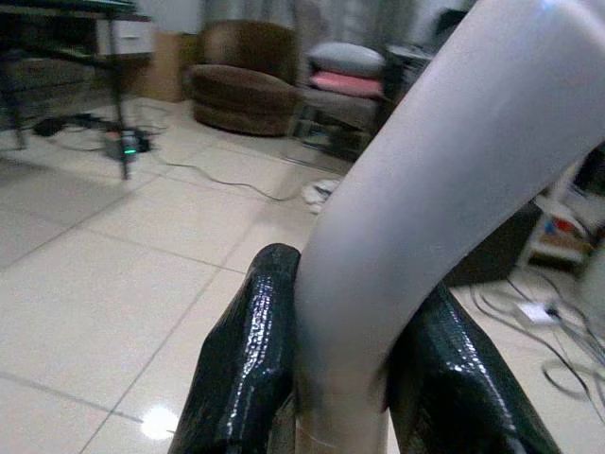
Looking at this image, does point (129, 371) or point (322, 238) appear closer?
point (322, 238)

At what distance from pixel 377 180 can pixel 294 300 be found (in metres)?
0.03

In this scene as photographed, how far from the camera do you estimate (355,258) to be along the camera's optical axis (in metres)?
0.06

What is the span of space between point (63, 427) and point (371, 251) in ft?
2.89

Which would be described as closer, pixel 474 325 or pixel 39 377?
pixel 474 325

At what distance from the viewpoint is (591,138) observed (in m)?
0.06

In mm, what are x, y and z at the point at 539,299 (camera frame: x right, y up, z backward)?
(783, -251, -1256)

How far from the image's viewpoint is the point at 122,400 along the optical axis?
0.77 m

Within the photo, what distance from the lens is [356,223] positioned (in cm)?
6.2

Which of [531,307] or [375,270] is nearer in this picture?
[375,270]

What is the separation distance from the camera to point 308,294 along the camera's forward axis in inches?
2.68

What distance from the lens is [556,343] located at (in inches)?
42.98

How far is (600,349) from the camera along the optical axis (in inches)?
43.38

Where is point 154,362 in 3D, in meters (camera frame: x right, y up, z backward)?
(-0.329, -0.308, -0.842)

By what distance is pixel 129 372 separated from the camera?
816mm

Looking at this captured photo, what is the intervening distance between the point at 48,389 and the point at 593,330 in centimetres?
145.7
